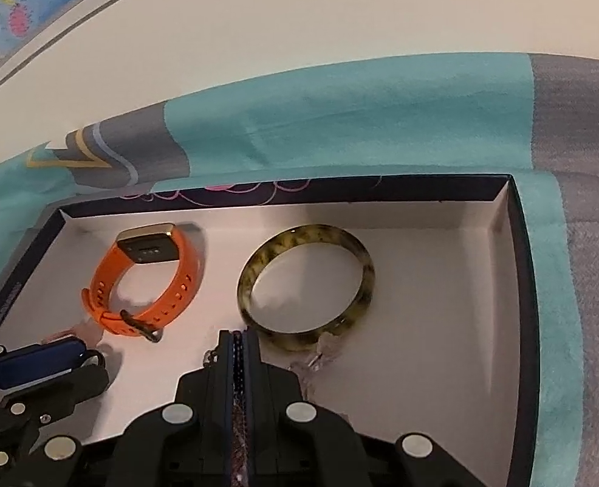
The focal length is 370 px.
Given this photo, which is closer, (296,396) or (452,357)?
(296,396)

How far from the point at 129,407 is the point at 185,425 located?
0.102m

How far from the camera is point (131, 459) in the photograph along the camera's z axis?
2.30 inches

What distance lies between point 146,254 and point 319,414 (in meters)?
0.157

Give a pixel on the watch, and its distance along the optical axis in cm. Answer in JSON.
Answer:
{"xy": [146, 278], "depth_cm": 20.2}

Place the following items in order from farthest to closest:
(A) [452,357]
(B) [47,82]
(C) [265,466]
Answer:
(B) [47,82] > (A) [452,357] > (C) [265,466]

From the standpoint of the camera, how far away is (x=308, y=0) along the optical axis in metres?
0.187

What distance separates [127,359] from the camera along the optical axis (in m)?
0.167

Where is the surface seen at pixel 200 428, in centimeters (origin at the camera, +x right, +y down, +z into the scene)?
(-2.1, 4.1, 7.4)

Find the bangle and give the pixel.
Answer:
[305, 289]

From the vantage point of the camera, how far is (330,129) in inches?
9.01

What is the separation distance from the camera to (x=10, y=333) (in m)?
0.192

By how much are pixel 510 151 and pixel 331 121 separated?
0.379 feet

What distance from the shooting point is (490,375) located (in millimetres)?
118

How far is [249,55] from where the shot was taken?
225 millimetres

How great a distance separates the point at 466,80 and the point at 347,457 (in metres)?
0.196

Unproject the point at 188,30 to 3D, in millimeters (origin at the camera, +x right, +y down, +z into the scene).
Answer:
(-70, -148, 217)

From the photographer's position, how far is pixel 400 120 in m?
0.210

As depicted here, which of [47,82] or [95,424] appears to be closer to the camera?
[95,424]
